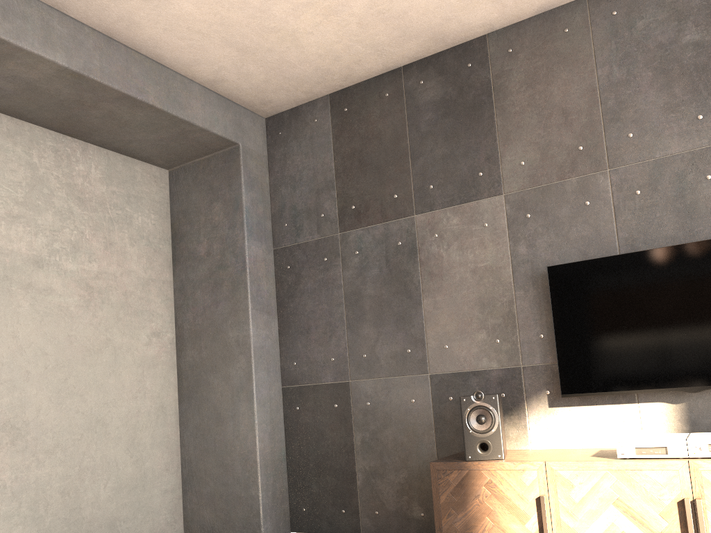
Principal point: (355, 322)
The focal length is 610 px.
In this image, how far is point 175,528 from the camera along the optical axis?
14.4 ft

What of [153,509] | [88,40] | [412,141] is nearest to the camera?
[88,40]

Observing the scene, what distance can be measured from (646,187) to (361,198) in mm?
1759

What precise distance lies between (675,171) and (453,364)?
5.19 ft

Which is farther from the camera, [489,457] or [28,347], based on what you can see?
[28,347]

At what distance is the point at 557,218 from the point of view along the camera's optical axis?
11.3 feet

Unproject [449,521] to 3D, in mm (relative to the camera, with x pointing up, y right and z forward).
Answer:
(-1019, 482, 3140)

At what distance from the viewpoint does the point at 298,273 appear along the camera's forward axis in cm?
440

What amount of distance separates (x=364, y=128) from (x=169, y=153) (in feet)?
4.71

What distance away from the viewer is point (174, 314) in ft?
15.2

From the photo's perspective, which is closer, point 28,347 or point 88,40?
point 88,40

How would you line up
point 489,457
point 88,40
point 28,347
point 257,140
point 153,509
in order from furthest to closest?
point 257,140 → point 153,509 → point 28,347 → point 88,40 → point 489,457

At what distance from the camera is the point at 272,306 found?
4446 mm

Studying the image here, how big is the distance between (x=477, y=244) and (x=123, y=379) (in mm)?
2507

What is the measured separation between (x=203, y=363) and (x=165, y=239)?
100 centimetres

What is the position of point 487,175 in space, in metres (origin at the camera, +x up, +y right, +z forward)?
(0.88, 0.79, 3.69)

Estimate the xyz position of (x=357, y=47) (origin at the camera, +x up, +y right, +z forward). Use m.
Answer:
(1.70, 0.02, 3.79)

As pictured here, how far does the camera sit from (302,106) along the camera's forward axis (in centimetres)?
446

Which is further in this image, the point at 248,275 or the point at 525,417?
the point at 248,275

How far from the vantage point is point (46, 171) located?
152 inches

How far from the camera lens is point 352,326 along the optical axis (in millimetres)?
4133

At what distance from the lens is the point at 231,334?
4.31 metres

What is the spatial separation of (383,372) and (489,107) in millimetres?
1761
